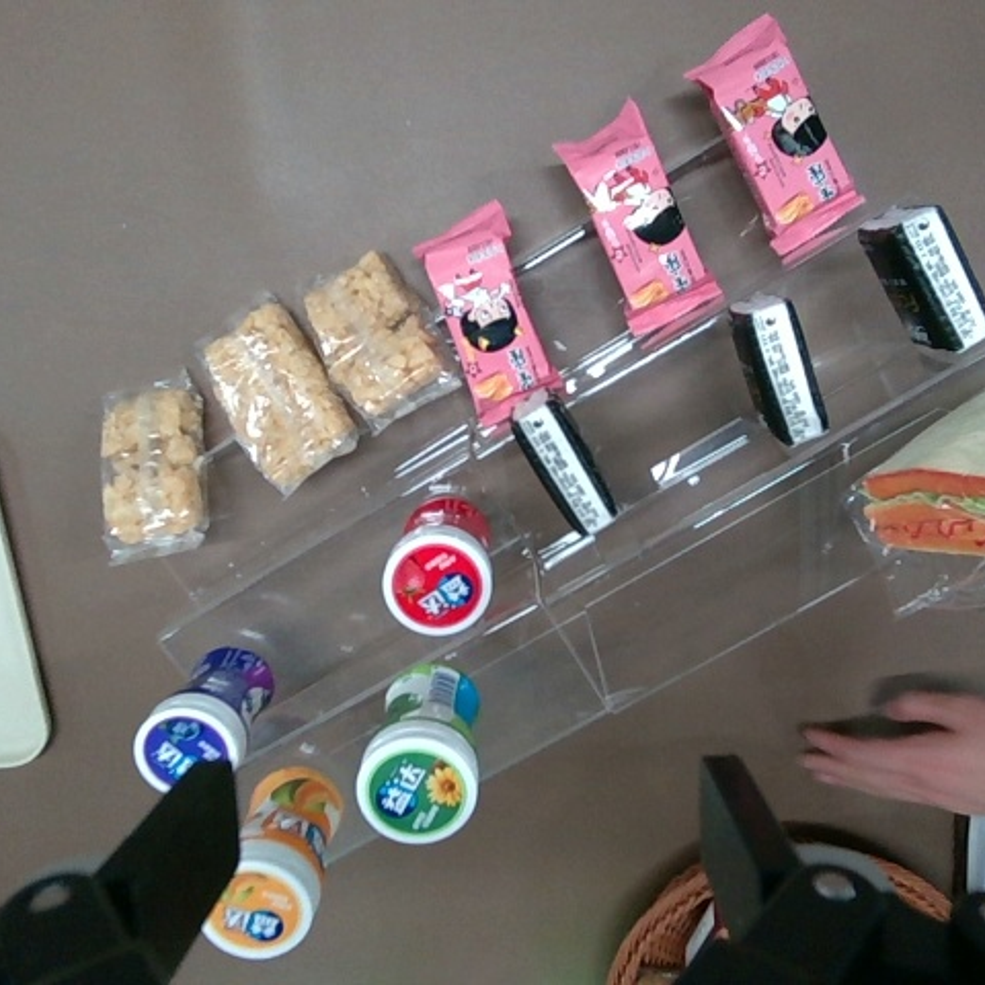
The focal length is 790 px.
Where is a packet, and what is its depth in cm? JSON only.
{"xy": [614, 165], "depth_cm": 45.3}
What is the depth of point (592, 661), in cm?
59.3
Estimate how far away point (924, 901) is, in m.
0.58
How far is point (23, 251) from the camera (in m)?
0.52
